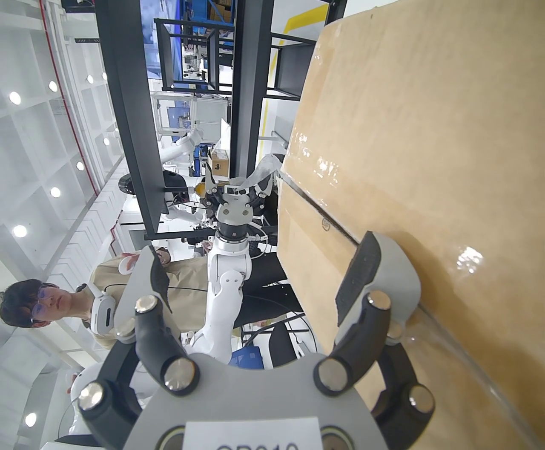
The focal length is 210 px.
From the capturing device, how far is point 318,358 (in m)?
0.061

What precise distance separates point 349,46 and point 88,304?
3.708 feet

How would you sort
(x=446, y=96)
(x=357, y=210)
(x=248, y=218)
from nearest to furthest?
(x=446, y=96) → (x=357, y=210) → (x=248, y=218)

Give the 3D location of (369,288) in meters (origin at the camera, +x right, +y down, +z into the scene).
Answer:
(0.037, 0.024, 0.073)

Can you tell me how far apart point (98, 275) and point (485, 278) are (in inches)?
44.70

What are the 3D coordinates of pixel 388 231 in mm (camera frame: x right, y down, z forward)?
(63, 4, 103)

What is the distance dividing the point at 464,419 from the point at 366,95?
16.8 cm

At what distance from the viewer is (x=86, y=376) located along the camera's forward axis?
1.304 ft

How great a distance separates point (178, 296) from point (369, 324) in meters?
0.900

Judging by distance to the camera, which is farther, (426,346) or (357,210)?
(357,210)

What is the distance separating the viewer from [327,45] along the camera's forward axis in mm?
151

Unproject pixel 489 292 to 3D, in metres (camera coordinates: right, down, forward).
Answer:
(0.076, 0.023, 0.064)

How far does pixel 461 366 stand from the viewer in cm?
7.1

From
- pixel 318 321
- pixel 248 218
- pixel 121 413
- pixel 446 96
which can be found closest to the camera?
pixel 121 413

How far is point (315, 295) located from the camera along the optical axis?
201 mm

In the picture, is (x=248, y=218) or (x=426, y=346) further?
(x=248, y=218)

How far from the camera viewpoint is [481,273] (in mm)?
65

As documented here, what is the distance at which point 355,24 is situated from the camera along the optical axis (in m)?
0.123

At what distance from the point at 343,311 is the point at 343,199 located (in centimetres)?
7.5

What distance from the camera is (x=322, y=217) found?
16.0 centimetres

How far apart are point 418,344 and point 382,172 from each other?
0.082 meters

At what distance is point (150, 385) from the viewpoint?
0.442 metres

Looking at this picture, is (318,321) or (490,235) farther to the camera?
(318,321)
